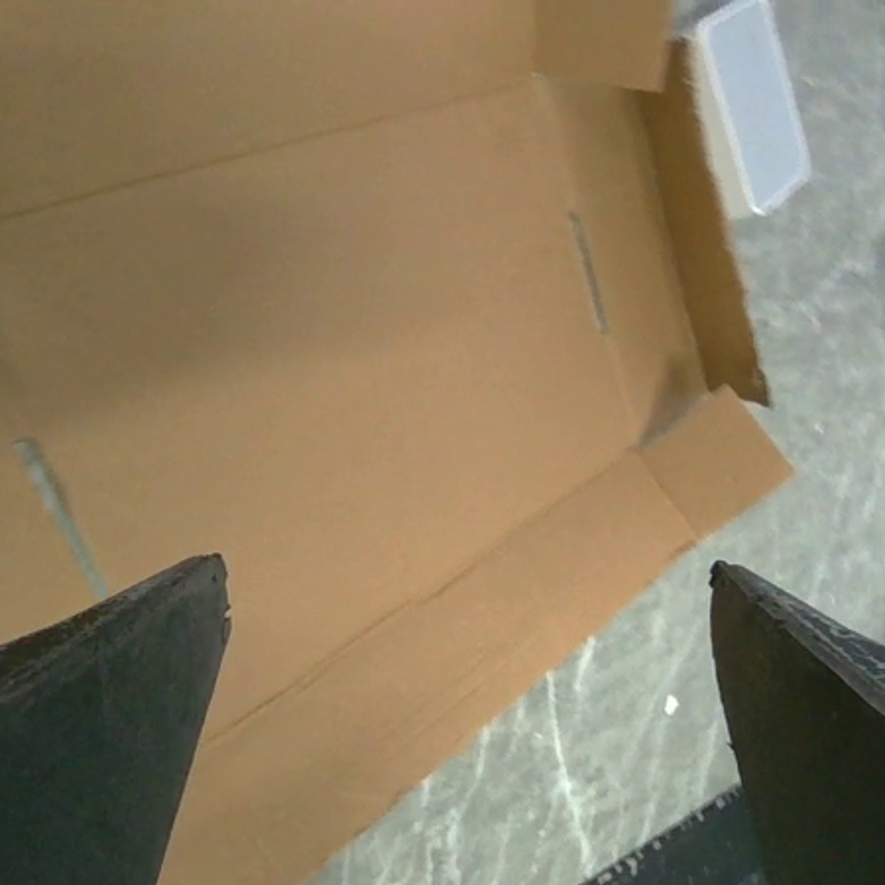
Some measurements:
tool tip to the cardboard at (313,276): 19.7 centimeters
